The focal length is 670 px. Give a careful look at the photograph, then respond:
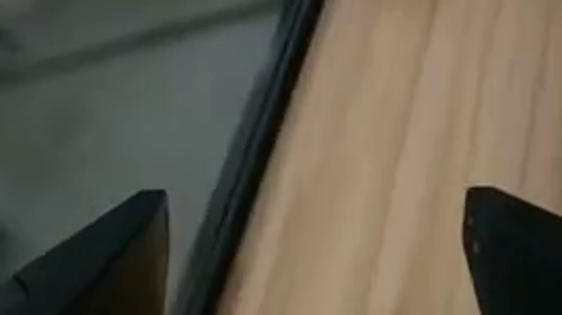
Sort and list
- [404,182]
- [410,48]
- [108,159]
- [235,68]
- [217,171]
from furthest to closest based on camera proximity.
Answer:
1. [108,159]
2. [235,68]
3. [217,171]
4. [410,48]
5. [404,182]

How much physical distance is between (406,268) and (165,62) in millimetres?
2233

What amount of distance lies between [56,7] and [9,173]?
1.229 metres

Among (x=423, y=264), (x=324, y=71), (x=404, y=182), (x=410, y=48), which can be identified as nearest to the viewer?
(x=423, y=264)

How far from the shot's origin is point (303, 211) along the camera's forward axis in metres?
0.526

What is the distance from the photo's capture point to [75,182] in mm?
2493

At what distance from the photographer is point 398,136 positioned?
505 millimetres

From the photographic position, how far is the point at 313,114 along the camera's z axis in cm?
57.8

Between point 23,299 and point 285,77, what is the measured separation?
1.801 ft

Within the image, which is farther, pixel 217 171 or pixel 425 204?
pixel 217 171

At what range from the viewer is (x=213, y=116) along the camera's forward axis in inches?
85.68

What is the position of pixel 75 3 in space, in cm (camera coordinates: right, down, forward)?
(-112.6, -84.5, 353.9)

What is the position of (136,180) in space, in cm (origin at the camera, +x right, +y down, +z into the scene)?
(-49.0, 7.4, 225.2)

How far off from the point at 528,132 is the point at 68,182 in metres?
2.307

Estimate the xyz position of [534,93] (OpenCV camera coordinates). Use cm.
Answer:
(16.8, -4.3, 44.9)

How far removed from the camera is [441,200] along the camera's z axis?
0.451m

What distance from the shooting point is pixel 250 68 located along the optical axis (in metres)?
2.178

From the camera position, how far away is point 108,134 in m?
2.543

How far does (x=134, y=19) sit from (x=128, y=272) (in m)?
3.000

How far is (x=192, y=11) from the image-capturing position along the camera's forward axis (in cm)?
264.0

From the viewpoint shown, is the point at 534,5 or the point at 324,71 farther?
the point at 324,71

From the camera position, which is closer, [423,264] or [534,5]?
[423,264]

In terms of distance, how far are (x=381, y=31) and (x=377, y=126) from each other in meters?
0.102
